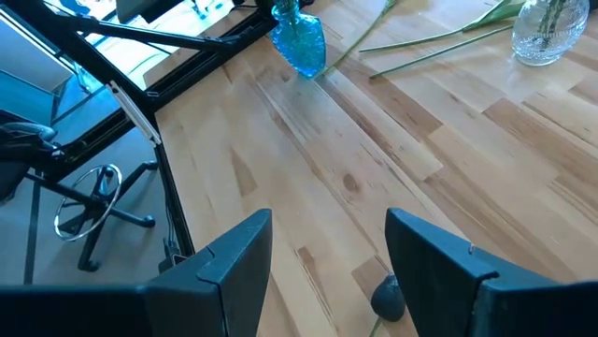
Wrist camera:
right of the claw: the dark purple tulip at (387, 298)?
=> Yep
Give me the range from the camera to the dark purple tulip at (387, 298). Measure in metres. Tell me briefly.
=> The depth is 0.32 m.
Based on the hand-eye camera, up or down to aim at the dark purple tulip at (387, 298)? Tell me briefly.
=> Shift down.
